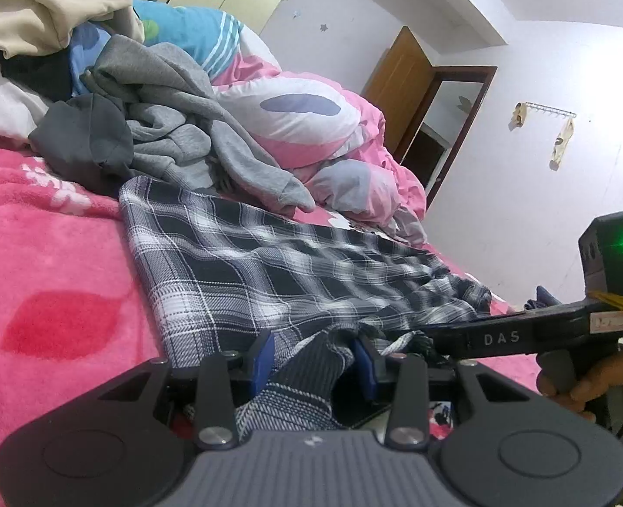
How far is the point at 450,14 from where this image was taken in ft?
7.685

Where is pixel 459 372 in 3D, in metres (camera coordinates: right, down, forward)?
(0.043, 0.034, 0.083)

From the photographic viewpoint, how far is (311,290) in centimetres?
22.9

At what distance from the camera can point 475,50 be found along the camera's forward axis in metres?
2.289

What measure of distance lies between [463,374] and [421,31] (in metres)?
3.452

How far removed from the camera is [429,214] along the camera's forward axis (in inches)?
94.42

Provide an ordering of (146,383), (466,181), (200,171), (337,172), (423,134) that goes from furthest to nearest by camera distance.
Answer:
(423,134) > (466,181) > (337,172) > (200,171) > (146,383)

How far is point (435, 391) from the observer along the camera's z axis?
0.084m

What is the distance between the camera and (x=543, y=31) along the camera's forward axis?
5.281 feet

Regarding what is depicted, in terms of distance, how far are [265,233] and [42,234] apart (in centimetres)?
19.1

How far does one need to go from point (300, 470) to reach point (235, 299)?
0.373 feet

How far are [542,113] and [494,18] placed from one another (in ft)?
3.407

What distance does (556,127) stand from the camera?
151.2 cm

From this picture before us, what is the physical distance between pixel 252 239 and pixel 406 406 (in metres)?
0.217

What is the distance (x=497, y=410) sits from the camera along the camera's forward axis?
0.199 ft

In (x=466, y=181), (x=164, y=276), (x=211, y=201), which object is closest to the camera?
(x=164, y=276)

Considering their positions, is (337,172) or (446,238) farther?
(446,238)

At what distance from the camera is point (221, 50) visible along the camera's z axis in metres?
0.629

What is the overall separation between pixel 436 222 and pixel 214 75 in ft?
6.673

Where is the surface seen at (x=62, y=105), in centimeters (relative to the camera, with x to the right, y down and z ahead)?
(-24.6, -15.0, 22.7)

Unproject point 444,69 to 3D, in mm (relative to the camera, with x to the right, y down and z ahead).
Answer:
(1283, -1794, 2596)

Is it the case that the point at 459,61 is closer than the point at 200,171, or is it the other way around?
the point at 200,171

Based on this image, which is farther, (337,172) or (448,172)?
(448,172)
